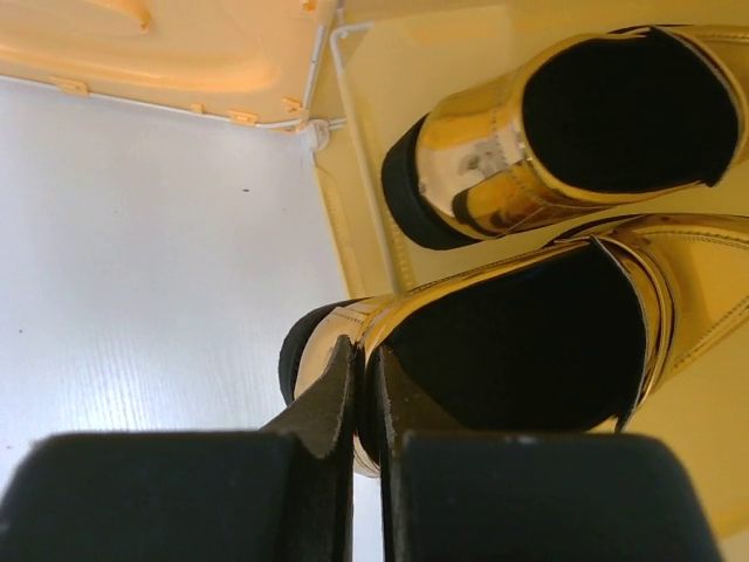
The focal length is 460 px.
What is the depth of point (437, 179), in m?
0.200
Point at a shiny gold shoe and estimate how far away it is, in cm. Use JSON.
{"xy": [630, 116], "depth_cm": 19.1}
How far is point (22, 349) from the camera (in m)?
0.341
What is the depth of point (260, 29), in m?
0.250
